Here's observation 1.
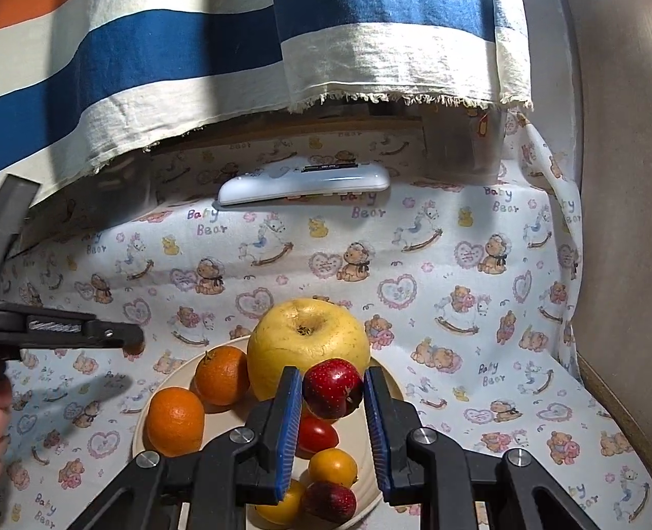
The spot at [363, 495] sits 6 in from the camera.
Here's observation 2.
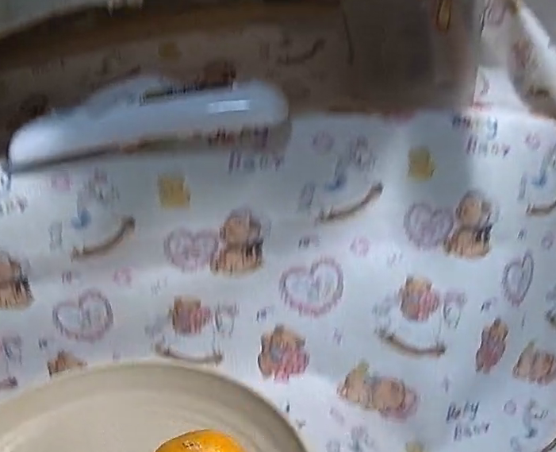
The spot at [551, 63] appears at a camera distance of 10 in.
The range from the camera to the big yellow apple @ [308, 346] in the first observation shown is 7 in.
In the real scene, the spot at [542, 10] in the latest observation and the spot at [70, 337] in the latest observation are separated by 14 in, point to point.
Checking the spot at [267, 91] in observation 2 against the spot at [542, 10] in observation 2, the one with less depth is the spot at [267, 91] in observation 2.
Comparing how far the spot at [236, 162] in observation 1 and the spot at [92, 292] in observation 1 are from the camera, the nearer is the spot at [92, 292] in observation 1.
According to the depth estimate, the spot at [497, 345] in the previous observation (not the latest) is 10 in from the camera.
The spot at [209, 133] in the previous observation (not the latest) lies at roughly 14 in from the camera.
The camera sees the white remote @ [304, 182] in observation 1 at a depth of 9 in.
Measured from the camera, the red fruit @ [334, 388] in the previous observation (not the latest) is 4 in away.
